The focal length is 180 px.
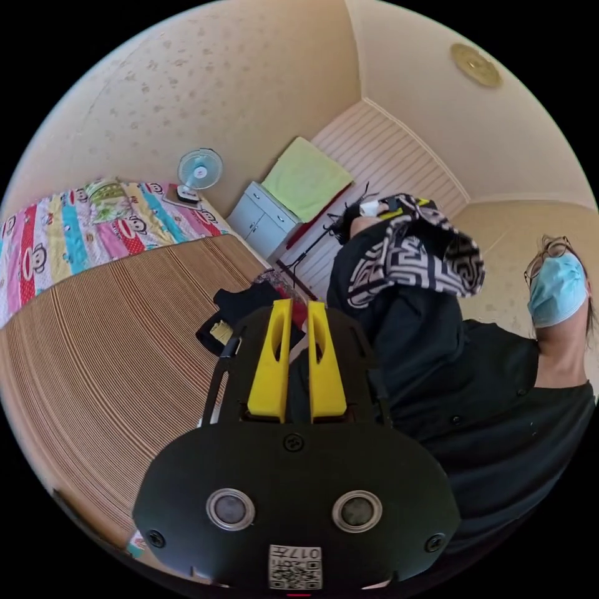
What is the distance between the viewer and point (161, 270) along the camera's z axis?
71.1 cm

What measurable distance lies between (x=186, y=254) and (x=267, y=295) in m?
0.618

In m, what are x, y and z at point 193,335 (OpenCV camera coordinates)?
(-0.475, 0.125, 0.662)

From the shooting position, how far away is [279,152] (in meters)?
1.912

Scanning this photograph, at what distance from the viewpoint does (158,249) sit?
0.757 m

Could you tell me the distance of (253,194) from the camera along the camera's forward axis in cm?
212.6

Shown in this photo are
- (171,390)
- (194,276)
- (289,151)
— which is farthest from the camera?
(289,151)

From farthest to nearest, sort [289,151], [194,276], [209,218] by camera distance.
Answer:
[289,151]
[209,218]
[194,276]

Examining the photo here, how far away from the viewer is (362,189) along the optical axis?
84.00 inches

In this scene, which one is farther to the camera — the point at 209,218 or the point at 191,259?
the point at 209,218

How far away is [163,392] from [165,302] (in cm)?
39.3

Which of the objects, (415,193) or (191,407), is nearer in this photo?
(191,407)

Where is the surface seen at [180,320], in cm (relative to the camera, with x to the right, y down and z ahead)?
(-54.1, 6.1, 65.6)

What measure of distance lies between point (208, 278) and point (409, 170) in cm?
310.0

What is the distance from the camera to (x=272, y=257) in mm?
2413

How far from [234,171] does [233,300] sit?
2001mm

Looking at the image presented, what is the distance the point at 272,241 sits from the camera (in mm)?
2273

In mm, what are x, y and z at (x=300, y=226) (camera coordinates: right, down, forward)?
(-44, -1114, 2298)

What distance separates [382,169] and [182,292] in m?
2.995

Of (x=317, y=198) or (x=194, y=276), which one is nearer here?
(x=194, y=276)

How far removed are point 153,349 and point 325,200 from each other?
7.902 feet

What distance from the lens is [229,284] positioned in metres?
1.004

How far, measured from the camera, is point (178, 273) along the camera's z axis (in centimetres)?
78.2
